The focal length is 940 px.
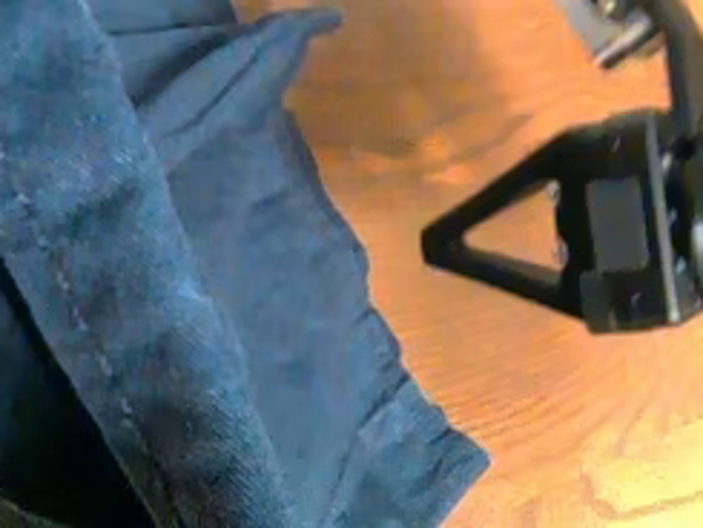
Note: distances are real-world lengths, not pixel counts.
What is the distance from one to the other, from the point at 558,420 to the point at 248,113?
0.915ft

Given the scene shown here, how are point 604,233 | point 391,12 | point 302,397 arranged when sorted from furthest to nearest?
point 391,12
point 302,397
point 604,233

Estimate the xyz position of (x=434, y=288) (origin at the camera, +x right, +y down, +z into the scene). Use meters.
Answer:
(0.043, 0.013, 0.500)

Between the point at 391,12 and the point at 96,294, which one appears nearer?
the point at 96,294

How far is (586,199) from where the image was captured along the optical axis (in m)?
0.299

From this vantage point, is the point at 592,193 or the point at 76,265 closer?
the point at 76,265

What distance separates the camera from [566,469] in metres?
0.561

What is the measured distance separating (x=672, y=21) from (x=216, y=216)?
0.617 feet

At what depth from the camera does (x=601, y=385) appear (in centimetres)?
61.7

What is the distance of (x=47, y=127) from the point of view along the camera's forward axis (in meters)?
0.096

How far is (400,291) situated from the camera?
0.478 m

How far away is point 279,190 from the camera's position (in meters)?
0.421

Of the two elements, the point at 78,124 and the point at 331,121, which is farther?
the point at 331,121

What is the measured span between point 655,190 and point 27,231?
0.232 meters

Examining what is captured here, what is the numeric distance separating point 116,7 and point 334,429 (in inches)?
7.85

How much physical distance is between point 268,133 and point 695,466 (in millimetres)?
447

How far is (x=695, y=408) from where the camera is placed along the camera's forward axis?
0.721m

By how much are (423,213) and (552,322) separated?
0.132 m

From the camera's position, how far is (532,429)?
544 millimetres

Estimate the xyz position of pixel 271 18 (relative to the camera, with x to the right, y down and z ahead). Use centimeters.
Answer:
(-3.7, -11.2, 42.6)

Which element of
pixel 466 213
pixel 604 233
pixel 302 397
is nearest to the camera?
pixel 604 233

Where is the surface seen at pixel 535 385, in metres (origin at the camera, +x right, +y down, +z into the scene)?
(0.106, 0.071, 0.556)

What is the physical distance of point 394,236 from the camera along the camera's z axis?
0.484m
